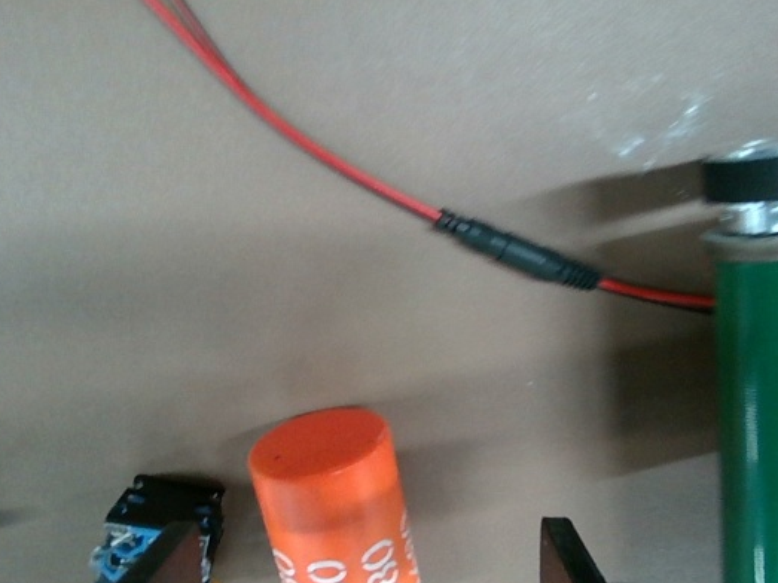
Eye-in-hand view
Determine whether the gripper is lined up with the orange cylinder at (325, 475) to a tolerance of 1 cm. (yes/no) no
